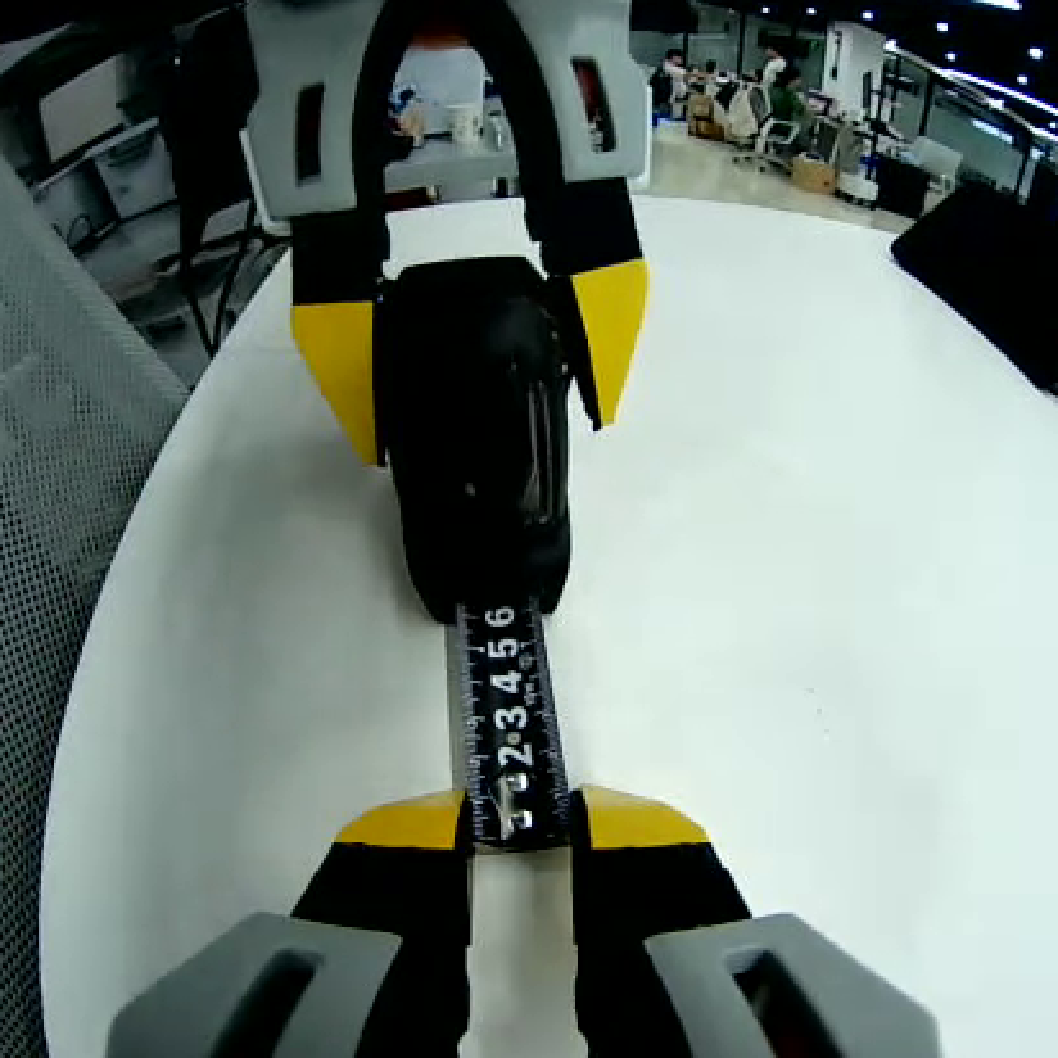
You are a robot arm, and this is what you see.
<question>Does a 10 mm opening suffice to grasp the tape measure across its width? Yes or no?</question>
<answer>No.</answer>
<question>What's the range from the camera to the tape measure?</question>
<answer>Close to 118 mm.</answer>
